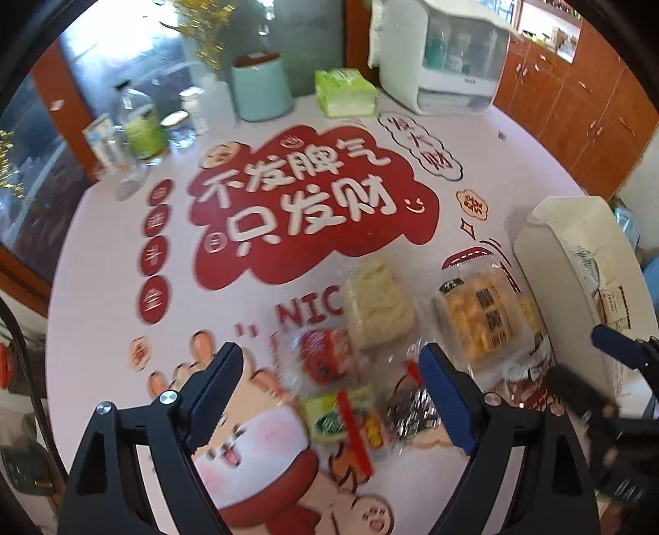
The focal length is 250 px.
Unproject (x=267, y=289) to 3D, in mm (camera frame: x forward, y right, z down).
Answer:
(256, -62, 11)

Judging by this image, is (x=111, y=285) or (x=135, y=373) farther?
(x=111, y=285)

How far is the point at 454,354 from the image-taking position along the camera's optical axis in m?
0.20

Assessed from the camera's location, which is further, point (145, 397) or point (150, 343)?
point (150, 343)

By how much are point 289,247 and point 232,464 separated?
0.24m

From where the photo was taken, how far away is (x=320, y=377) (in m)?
0.20

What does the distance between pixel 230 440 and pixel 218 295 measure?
150 mm

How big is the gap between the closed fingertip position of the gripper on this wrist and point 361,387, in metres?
0.09

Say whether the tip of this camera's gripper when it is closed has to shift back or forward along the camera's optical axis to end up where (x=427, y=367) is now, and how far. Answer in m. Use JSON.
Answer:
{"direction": "back", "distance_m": 0.029}

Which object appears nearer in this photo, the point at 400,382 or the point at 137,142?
the point at 400,382

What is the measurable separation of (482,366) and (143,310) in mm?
366

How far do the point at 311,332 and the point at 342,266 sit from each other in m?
0.08

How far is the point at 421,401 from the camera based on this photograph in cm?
18.1

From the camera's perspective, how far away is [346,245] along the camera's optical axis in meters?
0.28

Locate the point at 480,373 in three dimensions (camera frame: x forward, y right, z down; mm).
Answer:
(180, 132, 82)

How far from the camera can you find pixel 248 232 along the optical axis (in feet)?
0.95

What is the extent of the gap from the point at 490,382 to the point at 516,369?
0.04 metres

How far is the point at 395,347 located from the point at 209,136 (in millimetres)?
491

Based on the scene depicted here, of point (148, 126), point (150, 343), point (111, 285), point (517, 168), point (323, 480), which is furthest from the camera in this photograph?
point (517, 168)

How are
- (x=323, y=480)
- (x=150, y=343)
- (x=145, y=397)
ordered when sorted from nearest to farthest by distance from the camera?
(x=323, y=480)
(x=145, y=397)
(x=150, y=343)

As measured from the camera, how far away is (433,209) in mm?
298

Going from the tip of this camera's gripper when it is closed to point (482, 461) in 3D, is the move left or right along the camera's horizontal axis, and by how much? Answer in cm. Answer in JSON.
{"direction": "right", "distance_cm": 4.1}

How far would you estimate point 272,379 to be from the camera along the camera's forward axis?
21.6 cm

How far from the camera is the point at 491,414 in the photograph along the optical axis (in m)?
0.06

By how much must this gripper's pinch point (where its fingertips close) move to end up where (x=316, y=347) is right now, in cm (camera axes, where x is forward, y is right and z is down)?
(6.7, -0.9, 2.0)

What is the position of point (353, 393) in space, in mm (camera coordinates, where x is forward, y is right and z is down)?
(193, 21, 94)

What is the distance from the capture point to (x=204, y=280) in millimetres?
263
